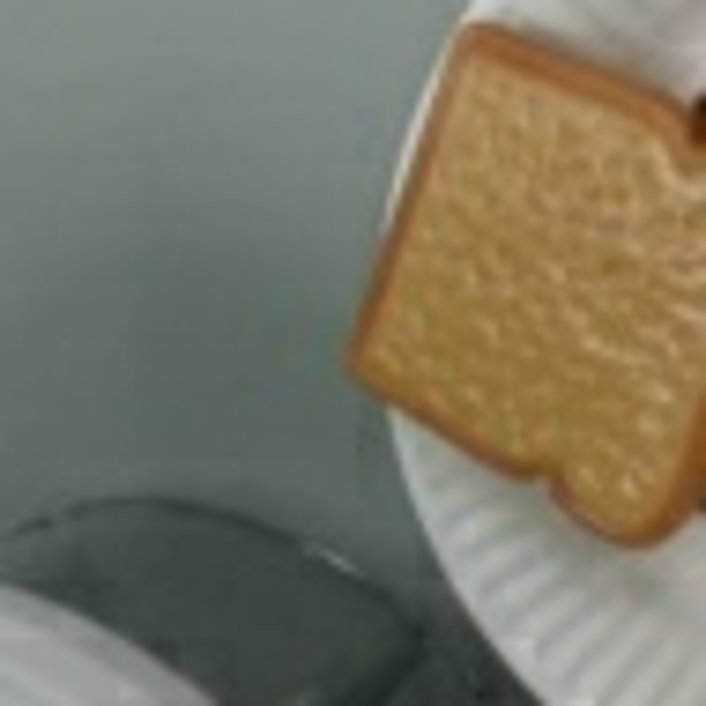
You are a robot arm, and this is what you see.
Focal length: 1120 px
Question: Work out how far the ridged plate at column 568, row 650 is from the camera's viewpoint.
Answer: 253 millimetres

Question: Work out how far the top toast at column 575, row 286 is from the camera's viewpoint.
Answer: 217 millimetres

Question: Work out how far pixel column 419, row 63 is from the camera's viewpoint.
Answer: 267 millimetres

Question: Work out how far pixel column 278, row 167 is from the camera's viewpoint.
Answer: 289 millimetres

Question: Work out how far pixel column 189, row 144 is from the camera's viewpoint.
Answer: 300 millimetres

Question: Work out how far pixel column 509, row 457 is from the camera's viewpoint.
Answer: 229 millimetres

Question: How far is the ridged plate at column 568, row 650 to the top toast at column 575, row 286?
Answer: 89 millimetres

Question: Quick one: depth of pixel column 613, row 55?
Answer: 235 millimetres

